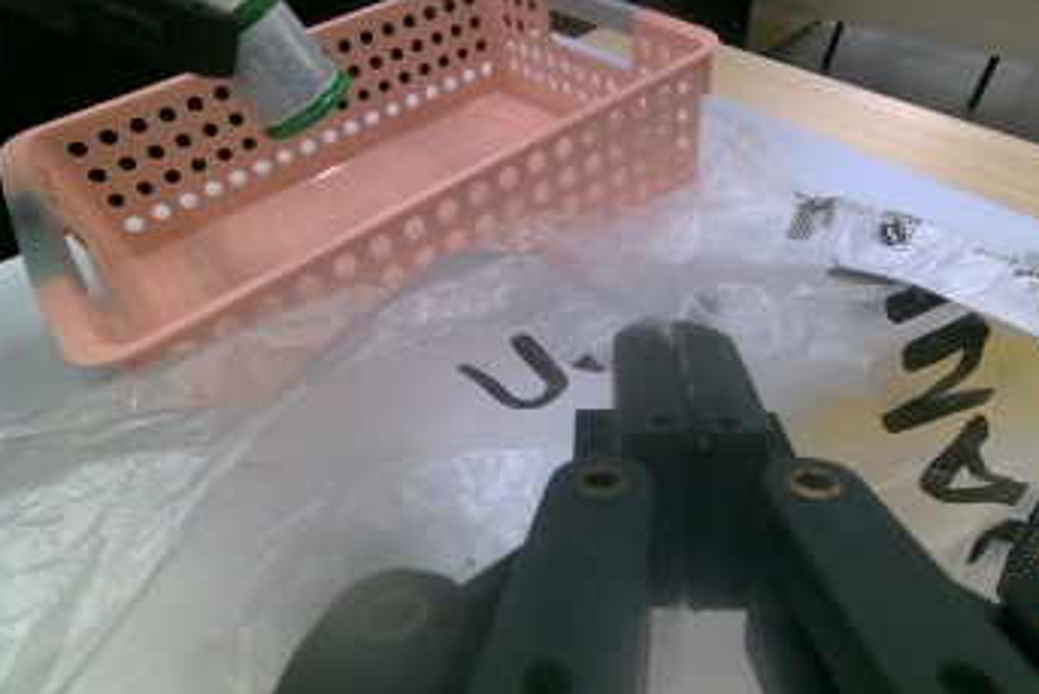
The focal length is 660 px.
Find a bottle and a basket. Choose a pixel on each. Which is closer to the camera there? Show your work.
Bottle: at (289, 83), depth ≈ 23.6 cm
Basket: at (495, 125), depth ≈ 44.3 cm
Comparison: 23.6 < 44.3
Answer: bottle
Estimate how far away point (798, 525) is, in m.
0.063
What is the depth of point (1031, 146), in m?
0.400
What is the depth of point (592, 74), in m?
0.394
